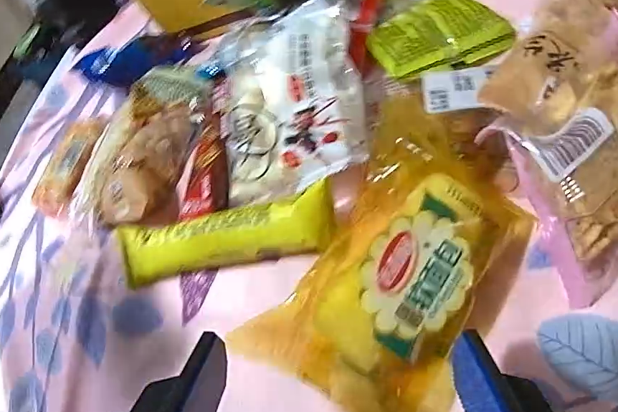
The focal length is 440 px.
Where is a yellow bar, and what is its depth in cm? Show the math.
Position in the image: (226, 239)
Edge pixels: (222, 210), (235, 266)
Size in pixels = √((235 − 222)² + (266 − 210)²) = 57 px
Real size ≈ 2.7 cm
Depth = focal length × real size / size in pixels = 440 × 2.7 / 57 = 20.8 cm
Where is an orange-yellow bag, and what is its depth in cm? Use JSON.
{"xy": [405, 275], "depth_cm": 14.0}
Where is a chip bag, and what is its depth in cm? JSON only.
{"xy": [599, 139], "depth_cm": 12.9}
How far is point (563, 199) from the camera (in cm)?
13.3
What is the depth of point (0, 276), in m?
0.31
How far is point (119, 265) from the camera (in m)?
0.25
